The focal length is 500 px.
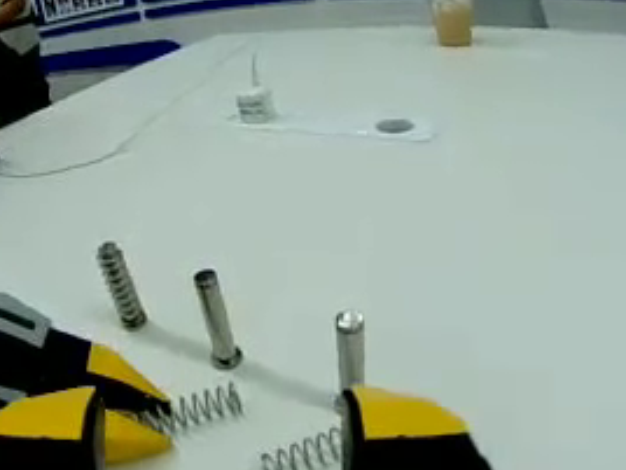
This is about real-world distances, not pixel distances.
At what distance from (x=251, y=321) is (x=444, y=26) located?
27.30 inches

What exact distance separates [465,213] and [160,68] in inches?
32.24

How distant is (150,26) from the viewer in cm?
278.6

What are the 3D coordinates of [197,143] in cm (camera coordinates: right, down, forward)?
(-13.2, -10.4, 54.5)

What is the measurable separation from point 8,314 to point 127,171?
1.068 ft

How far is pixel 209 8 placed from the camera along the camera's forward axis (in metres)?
2.528

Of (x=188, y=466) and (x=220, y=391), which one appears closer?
(x=188, y=466)

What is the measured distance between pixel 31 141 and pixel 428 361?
669mm

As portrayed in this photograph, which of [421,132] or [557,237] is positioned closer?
[557,237]

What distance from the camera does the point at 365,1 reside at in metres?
2.135

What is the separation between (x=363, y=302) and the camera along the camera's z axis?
291 millimetres

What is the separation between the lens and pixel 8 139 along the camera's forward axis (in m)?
0.683

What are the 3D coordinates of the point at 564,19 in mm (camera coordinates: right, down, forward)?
(1129, -860, 1783)

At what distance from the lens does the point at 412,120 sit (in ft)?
1.723

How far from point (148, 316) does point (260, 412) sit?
110mm

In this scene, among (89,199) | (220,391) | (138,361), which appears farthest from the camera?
(89,199)

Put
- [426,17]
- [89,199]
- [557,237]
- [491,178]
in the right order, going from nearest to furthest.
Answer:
1. [557,237]
2. [491,178]
3. [89,199]
4. [426,17]

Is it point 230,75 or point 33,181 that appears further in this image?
point 230,75

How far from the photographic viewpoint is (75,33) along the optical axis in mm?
3122

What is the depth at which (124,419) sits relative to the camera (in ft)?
0.659

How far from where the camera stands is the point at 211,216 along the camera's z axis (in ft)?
1.308

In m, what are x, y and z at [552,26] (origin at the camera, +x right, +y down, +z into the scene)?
(1.082, -0.841, 1.824)
